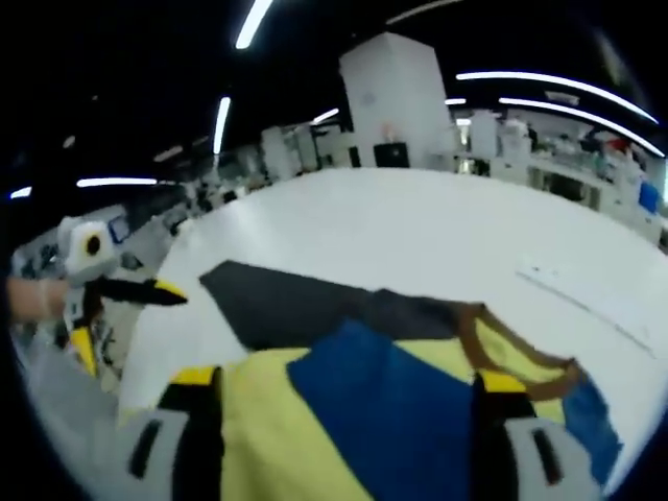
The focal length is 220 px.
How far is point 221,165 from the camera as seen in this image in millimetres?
4058

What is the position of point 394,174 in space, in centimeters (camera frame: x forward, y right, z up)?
(92.4, 23.1, 43.3)

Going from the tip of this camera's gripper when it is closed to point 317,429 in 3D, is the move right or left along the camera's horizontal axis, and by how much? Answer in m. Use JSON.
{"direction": "left", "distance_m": 0.030}

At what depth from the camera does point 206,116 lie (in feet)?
9.122

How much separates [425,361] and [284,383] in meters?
0.120

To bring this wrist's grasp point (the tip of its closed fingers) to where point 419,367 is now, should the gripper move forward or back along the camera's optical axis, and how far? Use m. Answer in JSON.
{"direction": "forward", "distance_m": 0.030}

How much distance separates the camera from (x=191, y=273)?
0.425 meters

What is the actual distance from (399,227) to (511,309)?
0.272 metres

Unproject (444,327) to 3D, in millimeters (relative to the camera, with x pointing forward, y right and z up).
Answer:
(187, 95, -55)

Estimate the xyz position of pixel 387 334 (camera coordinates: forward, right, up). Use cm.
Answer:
(19.7, 4.1, -6.2)

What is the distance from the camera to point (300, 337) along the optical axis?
215mm

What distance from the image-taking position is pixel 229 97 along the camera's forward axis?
2.576 m

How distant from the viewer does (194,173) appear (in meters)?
3.739

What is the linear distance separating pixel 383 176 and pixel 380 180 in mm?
65

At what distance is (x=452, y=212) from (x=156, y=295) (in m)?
0.557

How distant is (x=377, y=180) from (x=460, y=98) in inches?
200.83

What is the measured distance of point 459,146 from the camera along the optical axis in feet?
6.054

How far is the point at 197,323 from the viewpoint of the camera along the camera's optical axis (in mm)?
265

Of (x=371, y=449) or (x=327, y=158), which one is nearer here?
(x=371, y=449)

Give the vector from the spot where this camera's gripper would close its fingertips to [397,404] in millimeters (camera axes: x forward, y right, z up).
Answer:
(8, 28, -44)

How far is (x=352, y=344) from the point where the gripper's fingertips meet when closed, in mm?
65

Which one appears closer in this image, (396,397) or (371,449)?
(371,449)

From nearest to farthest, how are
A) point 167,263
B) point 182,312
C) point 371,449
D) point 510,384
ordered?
point 510,384, point 371,449, point 182,312, point 167,263

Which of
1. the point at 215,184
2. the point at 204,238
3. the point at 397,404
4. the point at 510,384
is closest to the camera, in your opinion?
the point at 510,384

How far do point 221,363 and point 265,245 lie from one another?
1.018 feet

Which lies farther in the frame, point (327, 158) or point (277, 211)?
point (327, 158)

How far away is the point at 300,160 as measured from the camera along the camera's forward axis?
496.9 cm
